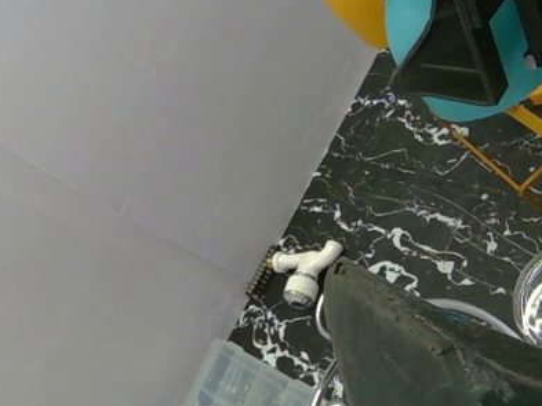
Q: Measured from the camera, is the spot at pixel <473, 368> farther than the spot at pixel <295, 359>? Yes or no?
A: No
Q: If I'm looking through this camera, how far away is the spot at pixel <7, 337> (mm)?
A: I'd estimate 661 mm.
Q: What's the 3D distance the spot at pixel <473, 368> to the spot at pixel <371, 114> (mm)?
A: About 749 mm, straight-line.
Q: What's the z-distance of the spot at pixel <371, 114> from the camera (mm)?
A: Its depth is about 817 mm.
Q: Camera distance of the spot at pixel <375, 295> (mm)?
A: It's about 123 mm away.
